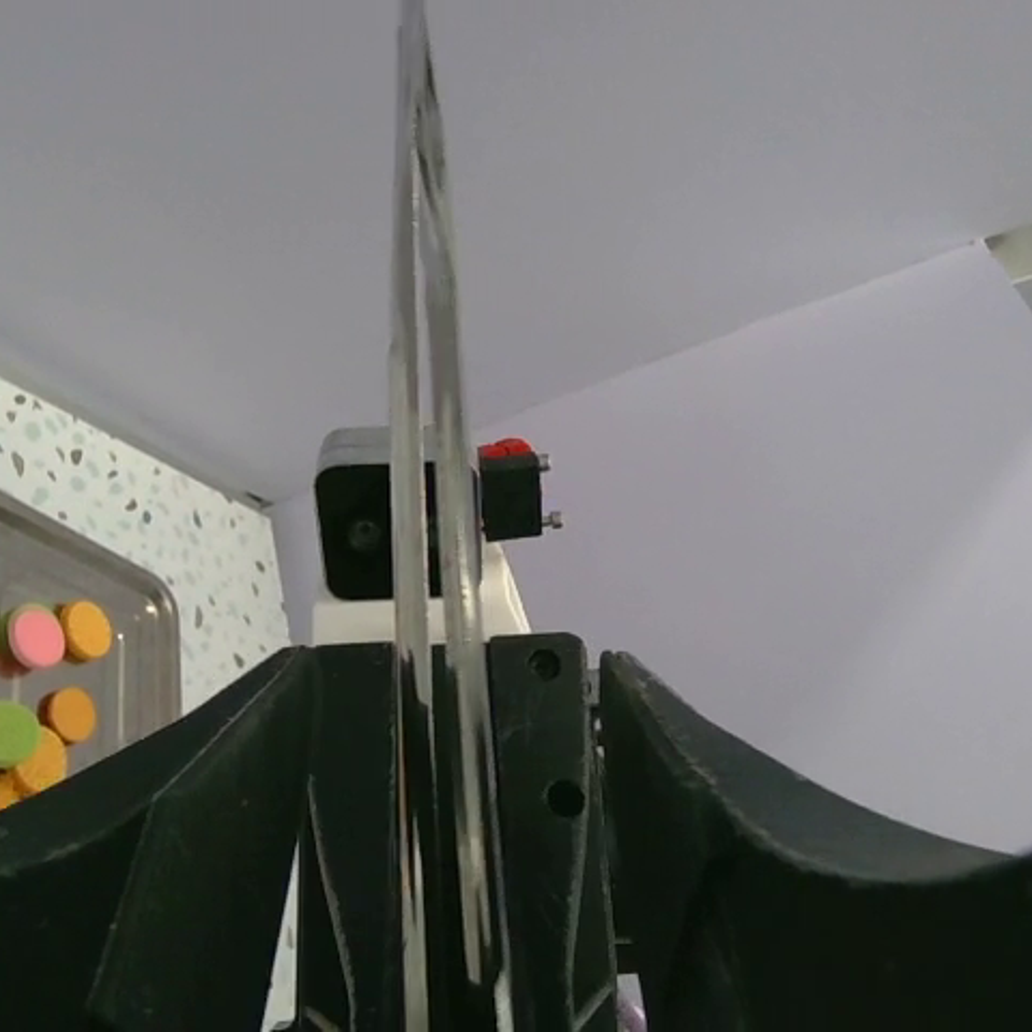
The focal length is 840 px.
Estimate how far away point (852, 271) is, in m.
0.942
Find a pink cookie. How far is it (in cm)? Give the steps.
Location: (37, 643)
Edge pixels: (29, 607), (41, 666)
Size in pixels = √((41 - 29)² + (666 - 607)²) = 60 px
True size ≈ 4.4 cm
Depth = focal length · true size / size in pixels = 840 · 4.4 / 60 = 61.6 cm
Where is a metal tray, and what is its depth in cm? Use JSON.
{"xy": [3, 557], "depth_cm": 61.4}
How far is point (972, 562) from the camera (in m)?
0.858
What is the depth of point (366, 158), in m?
0.597
